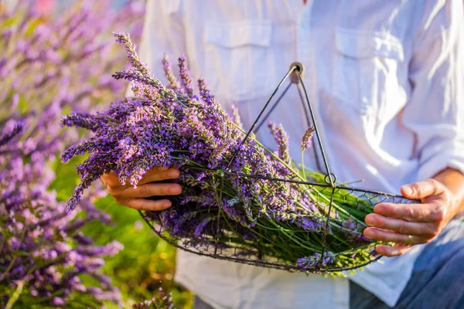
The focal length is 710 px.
How wide does the cut flower bundle seen at (222, 178) measure? Roughly is fine.
197 mm
Which is more close to camera, the wire basket seen at (295, 241) or the shirt pocket seen at (369, 73)?
the wire basket
I'm wondering whether the wire basket seen at (295, 241) is less wide than 200 mm. (yes/no)
no
Width across the shirt pocket seen at (369, 73), please. Roughly is fine.
120 mm
